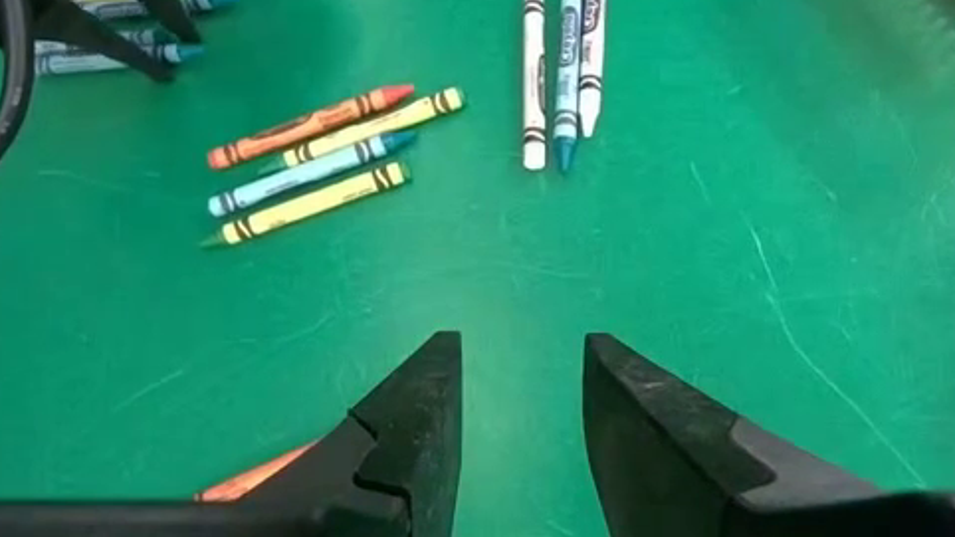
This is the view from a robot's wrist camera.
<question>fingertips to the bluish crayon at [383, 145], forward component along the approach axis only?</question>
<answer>About 16.9cm, forward only.</answer>
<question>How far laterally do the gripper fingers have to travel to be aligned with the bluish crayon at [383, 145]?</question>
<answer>About 4.8cm left.</answer>
